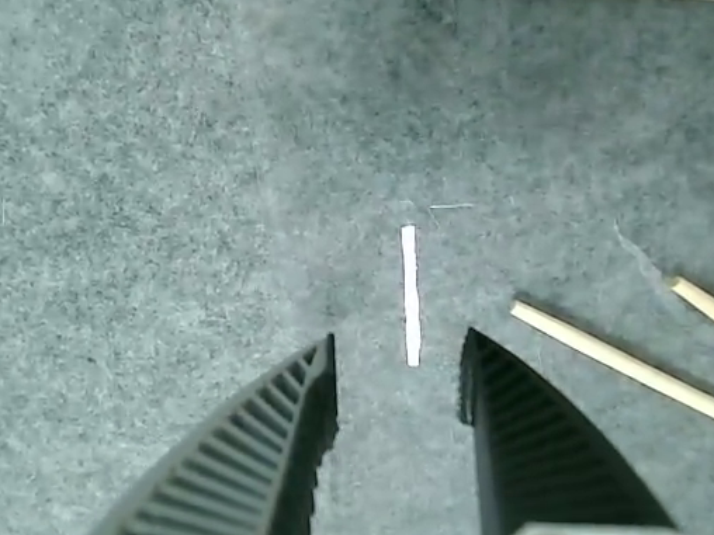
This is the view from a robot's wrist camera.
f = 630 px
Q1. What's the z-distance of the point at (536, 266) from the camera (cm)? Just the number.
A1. 18.5

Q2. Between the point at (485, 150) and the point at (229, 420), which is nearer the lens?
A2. point at (229, 420)

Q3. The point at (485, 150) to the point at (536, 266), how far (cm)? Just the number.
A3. 3.8

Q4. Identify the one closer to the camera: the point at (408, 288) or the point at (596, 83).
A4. point at (596, 83)

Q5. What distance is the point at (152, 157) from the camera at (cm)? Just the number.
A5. 18.4

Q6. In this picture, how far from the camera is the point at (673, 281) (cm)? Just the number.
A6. 18.3

